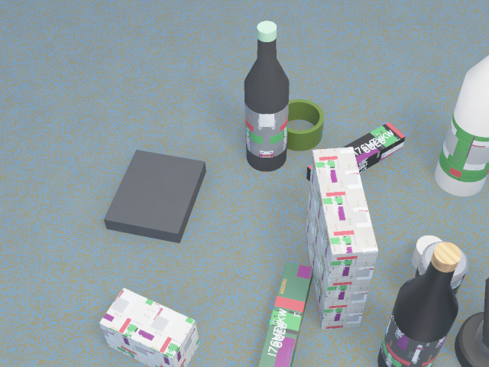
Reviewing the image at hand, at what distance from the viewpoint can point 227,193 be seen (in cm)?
117.6

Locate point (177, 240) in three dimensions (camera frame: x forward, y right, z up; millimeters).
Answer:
(1104, -114, -97)

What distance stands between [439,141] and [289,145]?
0.947 ft

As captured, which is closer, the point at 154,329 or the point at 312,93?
the point at 154,329

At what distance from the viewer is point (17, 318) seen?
40.49 inches

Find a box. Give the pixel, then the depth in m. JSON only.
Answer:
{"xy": [150, 331], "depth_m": 0.923}

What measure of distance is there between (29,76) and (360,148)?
723mm

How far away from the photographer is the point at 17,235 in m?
1.130

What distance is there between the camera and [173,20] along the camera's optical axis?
4.925 feet

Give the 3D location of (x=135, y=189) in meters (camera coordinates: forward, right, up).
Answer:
(1.148, -0.193, -0.012)

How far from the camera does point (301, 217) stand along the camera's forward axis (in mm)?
1139

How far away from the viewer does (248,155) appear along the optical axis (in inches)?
47.31

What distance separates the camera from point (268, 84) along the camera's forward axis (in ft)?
3.447

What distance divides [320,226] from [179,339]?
0.256 metres

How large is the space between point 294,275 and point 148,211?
28.0 cm

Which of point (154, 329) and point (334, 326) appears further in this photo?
point (334, 326)

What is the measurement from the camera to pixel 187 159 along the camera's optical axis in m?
1.191

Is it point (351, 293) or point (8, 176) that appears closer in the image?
point (351, 293)
